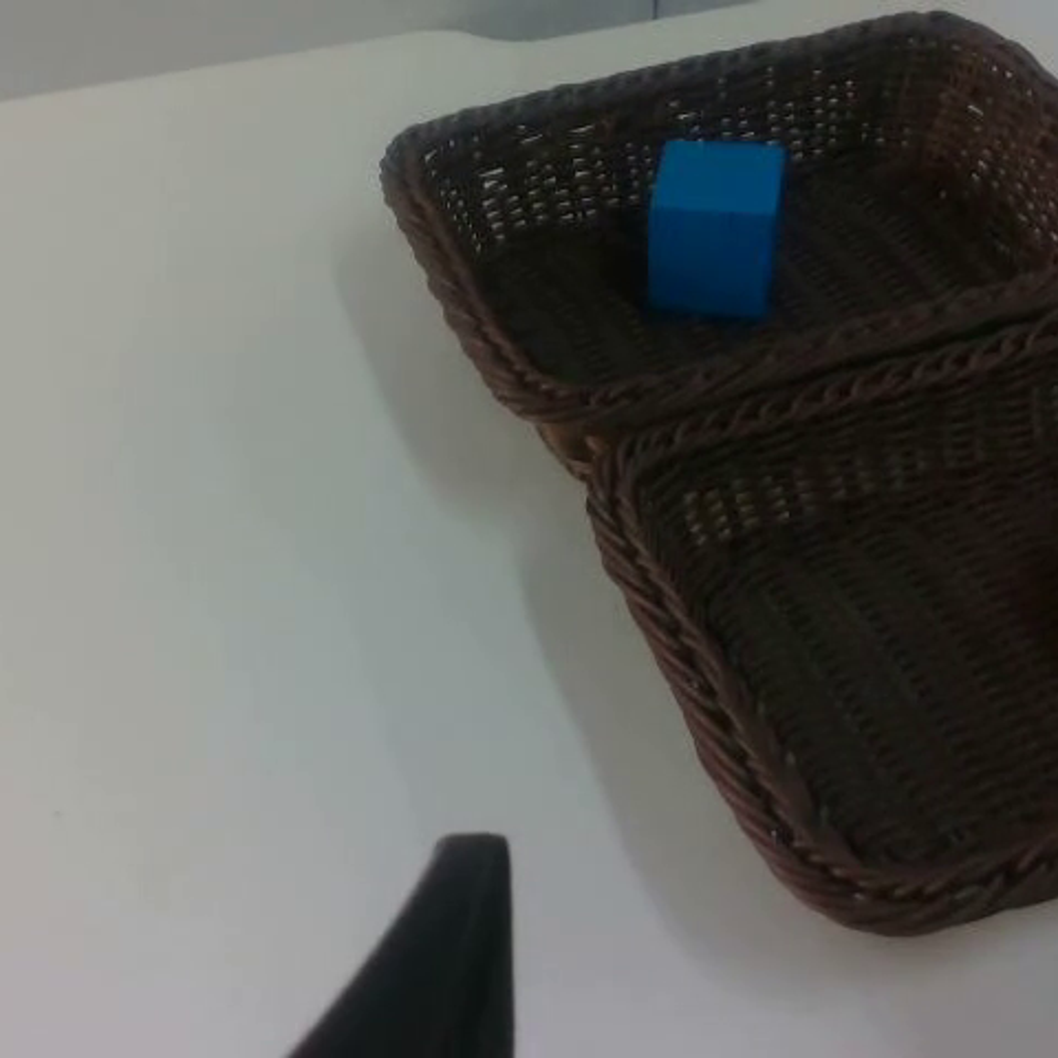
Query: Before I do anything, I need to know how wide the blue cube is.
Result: Somewhere near 5.1 centimetres.
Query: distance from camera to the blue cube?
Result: I'd estimate 53.2 centimetres.
